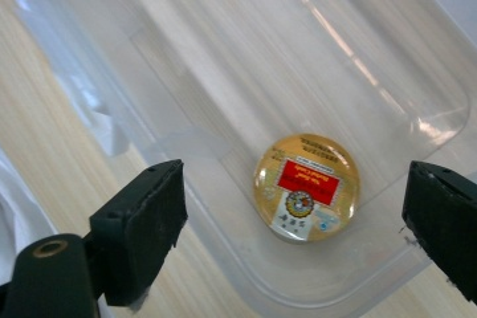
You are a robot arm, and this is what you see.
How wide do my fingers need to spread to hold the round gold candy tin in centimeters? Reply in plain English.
A gripper closing on the round gold candy tin needs an opening of about 6.7 centimeters.

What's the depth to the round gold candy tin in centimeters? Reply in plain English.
The round gold candy tin is at a depth of 18.7 centimeters.

